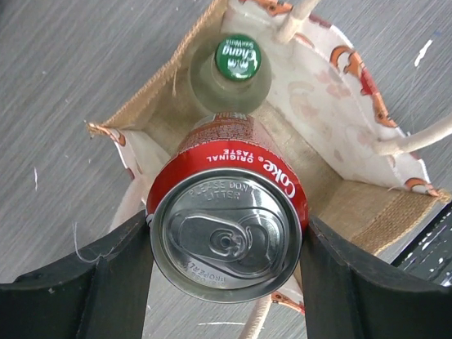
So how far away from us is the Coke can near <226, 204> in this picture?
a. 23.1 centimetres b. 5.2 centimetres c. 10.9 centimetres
c

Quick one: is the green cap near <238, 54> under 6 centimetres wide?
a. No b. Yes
b

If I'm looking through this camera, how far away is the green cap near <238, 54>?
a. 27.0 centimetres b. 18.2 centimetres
b

